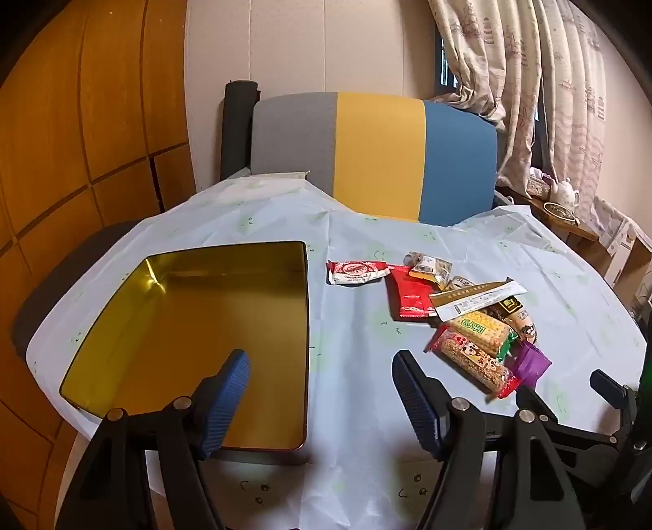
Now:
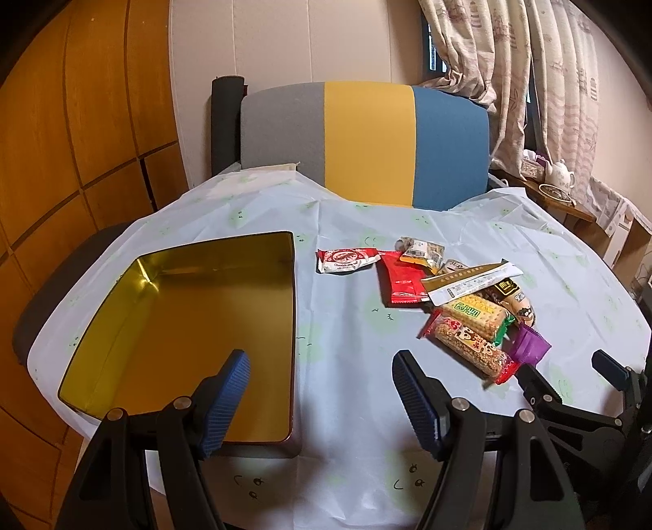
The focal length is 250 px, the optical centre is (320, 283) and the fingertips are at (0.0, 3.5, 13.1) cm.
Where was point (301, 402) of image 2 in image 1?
[310, 411]
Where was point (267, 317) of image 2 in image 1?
[276, 324]
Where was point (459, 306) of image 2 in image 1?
[465, 322]
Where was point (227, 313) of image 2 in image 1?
[236, 318]
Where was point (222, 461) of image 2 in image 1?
[225, 465]
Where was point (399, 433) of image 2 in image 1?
[404, 442]
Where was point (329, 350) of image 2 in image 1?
[338, 361]
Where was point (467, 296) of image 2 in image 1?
[472, 312]
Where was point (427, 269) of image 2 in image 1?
[435, 285]
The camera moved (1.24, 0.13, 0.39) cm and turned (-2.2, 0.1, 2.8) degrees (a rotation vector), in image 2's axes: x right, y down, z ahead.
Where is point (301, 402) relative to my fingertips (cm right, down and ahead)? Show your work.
Match in image 1: (310, 411)
Lens distortion: small
With the camera's turn undone = (310, 411) rotated by (2.2, -0.1, -2.8) degrees = (316, 399)
Shift in x = 316 − 301 = 15 px
Pixels from centre = 316 − 320 = -4 px
Depth = (focal length × move right − pixels from centre × move ahead) / shift = (250 × 1.24 − (-4) × 0.39) / 15 = (310 − (-1.56)) / 15 = 311.56 / 15 = 20.8 cm
Right of the camera ≈ -1.7 cm
Down from the camera ≈ 10.7 cm
Offset = (right, down, depth) − fingertips = (-1.7, 10.7, 20.8) − (0.0, 3.5, 13.1) = (-1.7, 7.2, 7.7) cm
Would the fingertips close on that exact spot? no
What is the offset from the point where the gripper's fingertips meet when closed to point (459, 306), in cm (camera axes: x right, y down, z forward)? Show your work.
Match in image 1: (465, 322)
Lens distortion: too large to triangulate
Estimated depth ≈ 26.0 cm
Right of the camera ≈ 16.4 cm
Down from the camera ≈ 2.6 cm
Offset = (right, down, depth) − fingertips = (16.4, 2.6, 26.0) − (0.0, 3.5, 13.1) = (16.4, -0.9, 12.9) cm
Would the fingertips close on that exact spot? no
